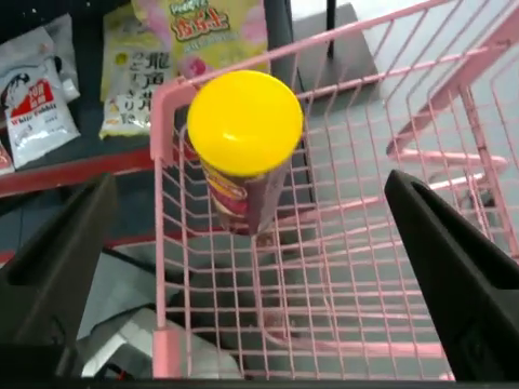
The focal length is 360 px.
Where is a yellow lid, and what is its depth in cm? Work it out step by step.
Pixel: (245, 111)
Opposite edges: (195, 98), (295, 148)
Size in pixels = √((295 − 195)² + (148 − 98)²) = 112 px
Physical size ≈ 6.4 cm
Distance from the camera = focal length × physical size / size in pixels = 360 × 6.4 / 112 = 20.6 cm
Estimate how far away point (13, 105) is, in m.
0.613
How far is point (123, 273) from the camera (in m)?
1.060
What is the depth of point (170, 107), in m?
0.340
